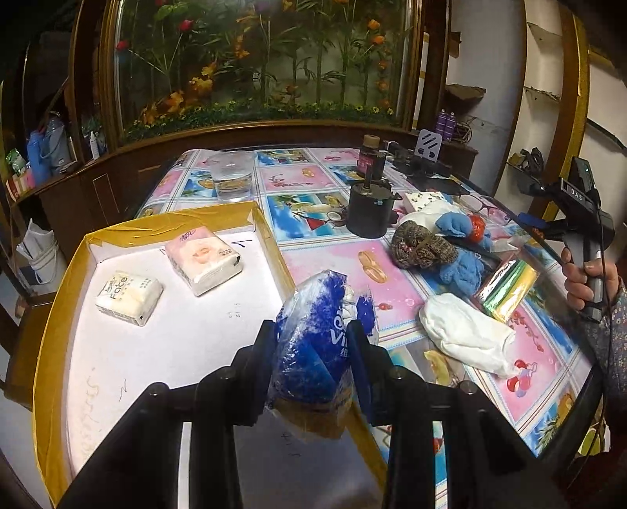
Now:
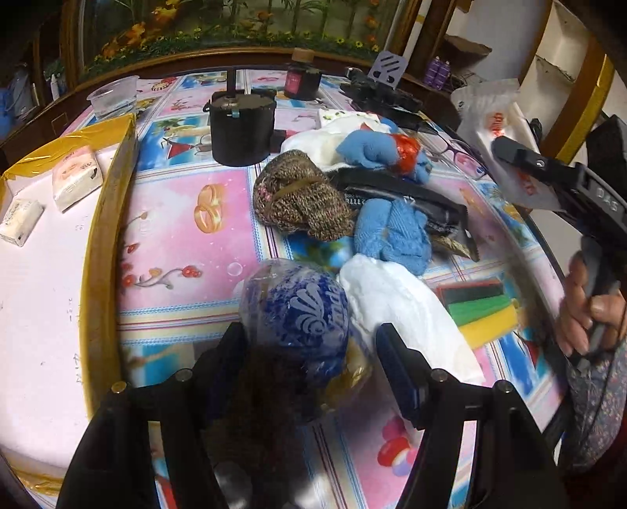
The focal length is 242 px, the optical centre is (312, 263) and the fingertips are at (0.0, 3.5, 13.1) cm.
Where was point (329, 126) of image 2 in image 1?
[425, 208]
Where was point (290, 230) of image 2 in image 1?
[429, 264]
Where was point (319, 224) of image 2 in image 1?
[446, 255]
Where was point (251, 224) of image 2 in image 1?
[402, 274]
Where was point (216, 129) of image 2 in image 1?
[355, 211]
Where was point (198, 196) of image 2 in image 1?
[359, 259]
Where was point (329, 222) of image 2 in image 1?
[449, 253]
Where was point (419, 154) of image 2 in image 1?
[485, 228]
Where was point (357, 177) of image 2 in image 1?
[450, 239]
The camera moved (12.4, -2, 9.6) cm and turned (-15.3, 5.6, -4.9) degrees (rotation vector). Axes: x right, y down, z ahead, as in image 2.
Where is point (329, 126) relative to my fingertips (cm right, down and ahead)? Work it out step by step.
In image 1: (425, 208)
Lens distortion: too large to triangulate
Estimated depth ≈ 21.9 cm
Right of the camera ≈ 1.8 cm
Down from the camera ≈ -14.1 cm
Offset = (right, down, depth) − fingertips = (1.8, -14.1, 21.9) − (0.0, 3.5, 13.1) = (1.8, -17.6, 8.8) cm
Would closing now pinch that exact spot? no
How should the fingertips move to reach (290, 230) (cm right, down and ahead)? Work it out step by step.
In image 1: (429, 264)
Lens distortion: too large to triangulate
Estimated depth ≈ 15.2 cm
Right of the camera = (x − centre x) × depth ÷ focal length = (290 − 312) × 15.2 ÷ 242 = -1.4 cm
Down from the camera = (y − centre y) × depth ÷ focal length = (230 − 263) × 15.2 ÷ 242 = -2.1 cm
Offset = (right, down, depth) − fingertips = (-1.4, -2.1, 15.2) − (0.0, 3.5, 13.1) = (-1.4, -5.6, 2.1) cm
Would closing now pinch that exact spot? no
